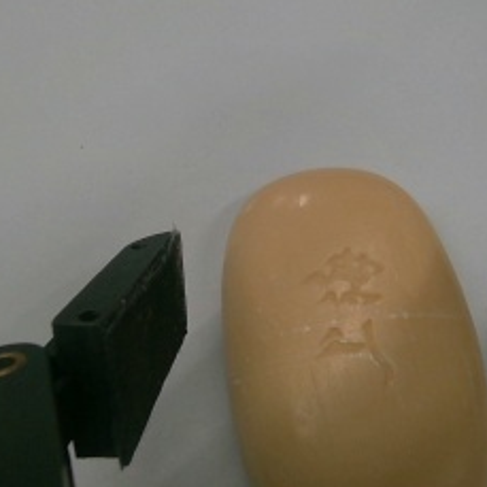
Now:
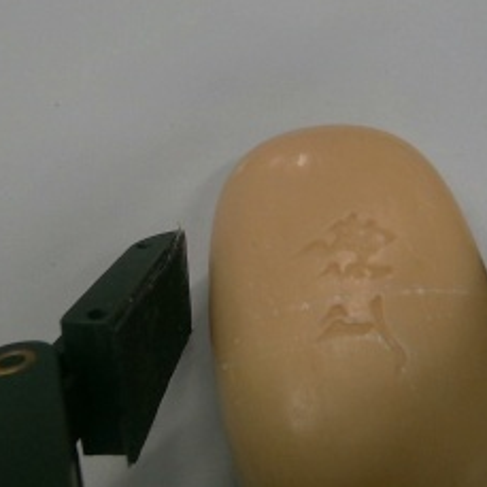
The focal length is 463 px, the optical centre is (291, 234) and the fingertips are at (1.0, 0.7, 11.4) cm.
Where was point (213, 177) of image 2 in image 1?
[222, 213]
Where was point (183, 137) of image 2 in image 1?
[194, 175]
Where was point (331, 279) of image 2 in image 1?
[328, 305]
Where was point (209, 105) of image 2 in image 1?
[216, 145]
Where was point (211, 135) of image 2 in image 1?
[219, 173]
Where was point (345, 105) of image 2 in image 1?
[340, 147]
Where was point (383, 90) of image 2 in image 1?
[376, 134]
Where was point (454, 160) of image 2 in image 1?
[437, 197]
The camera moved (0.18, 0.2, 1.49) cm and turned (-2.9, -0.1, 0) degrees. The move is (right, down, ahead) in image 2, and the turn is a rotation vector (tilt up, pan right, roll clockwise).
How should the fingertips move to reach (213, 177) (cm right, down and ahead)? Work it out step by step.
Match in image 1: (222, 213)
Lens distortion: small
With the camera's turn undone = (222, 213) rotated by (2.9, 0.1, 0) degrees = (223, 189)
Disparity in y = 189 - 177 = 12 px
Pixels from centre = 189 - 234 = -45 px
Depth = (focal length · move down - pixels from centre · move ahead) / disparity = (463 · 0.2 - (-45) · 1.49) / 12 = (92.6 - (-67.05)) / 12 = 159.65 / 12 = 13.3 cm
Right of the camera = (x - centre x) · depth / focal length = (213 - 291) · 13.3 / 463 = -2.2 cm
Down from the camera = (y - centre y) · depth / focal length = (177 - 234) · 13.3 / 463 = -1.6 cm
Offset = (right, down, depth) - fingertips = (-2.2, -1.6, 13.3) - (1.0, 0.7, 11.4) = (-3.2, -2.3, 1.9) cm
Between the fingers? no
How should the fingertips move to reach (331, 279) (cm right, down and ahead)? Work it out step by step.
Match in image 1: (328, 305)
Lens distortion: small
With the camera's turn undone = (328, 305) rotated by (2.9, 0.1, 0) degrees = (329, 281)
Disparity in x = 329 - 331 = -2 px, too small to triangulate
Depth ≈ 8.9 cm
Right of the camera = (x - centre x) · depth / focal length = (331 - 291) · 8.9 / 463 = 0.8 cm
Down from the camera = (y - centre y) · depth / focal length = (279 - 234) · 8.9 / 463 = 0.9 cm
Offset = (right, down, depth) - fingertips = (0.8, 0.9, 8.9) - (1.0, 0.7, 11.4) = (-0.2, 0.2, -2.5) cm
Between the fingers? yes
